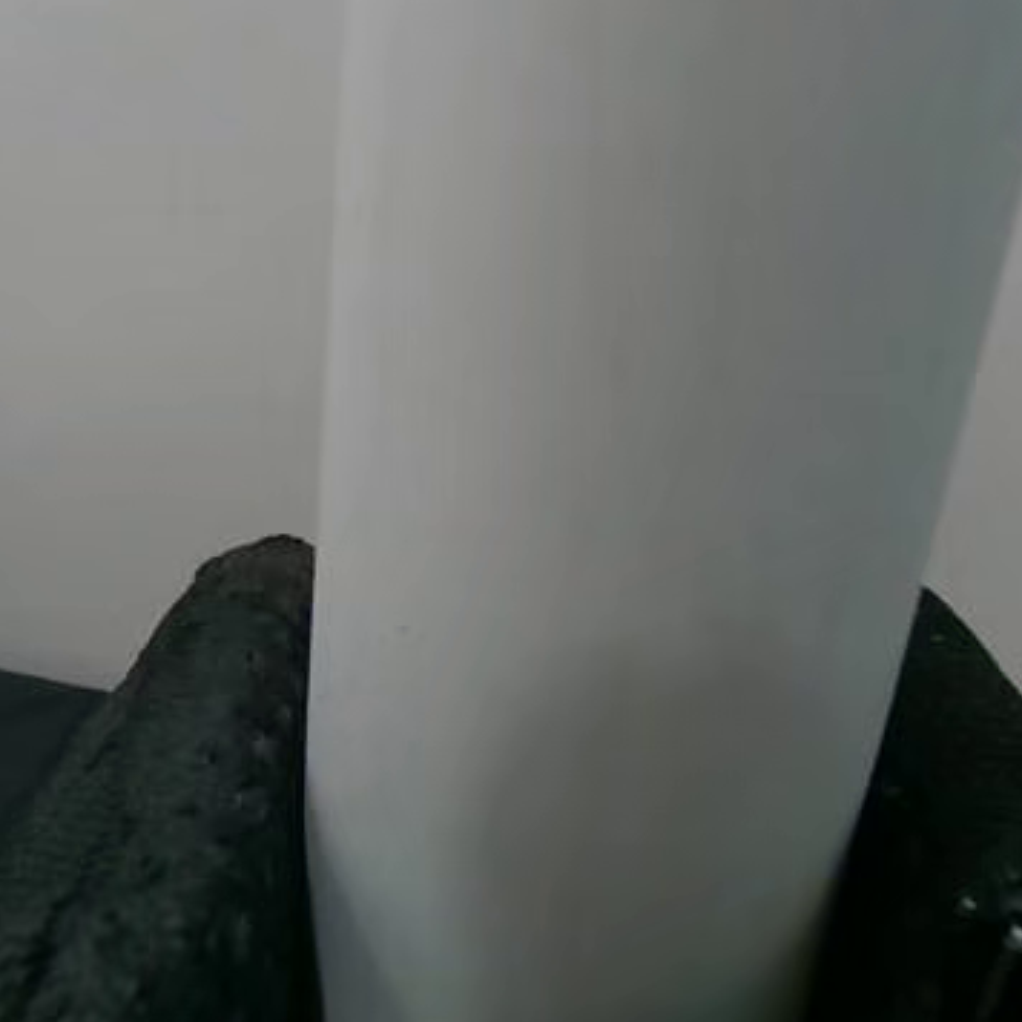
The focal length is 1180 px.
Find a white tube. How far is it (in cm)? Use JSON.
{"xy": [701, 41], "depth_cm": 5.3}
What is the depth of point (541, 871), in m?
0.060
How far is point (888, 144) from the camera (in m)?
0.054
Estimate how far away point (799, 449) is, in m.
0.055
